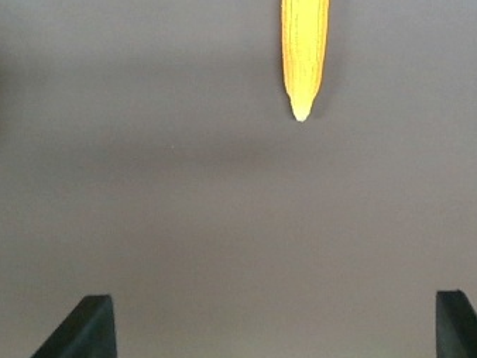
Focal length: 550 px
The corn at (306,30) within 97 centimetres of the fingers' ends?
yes

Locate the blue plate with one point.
This image doesn't seem to have a blue plate in it.

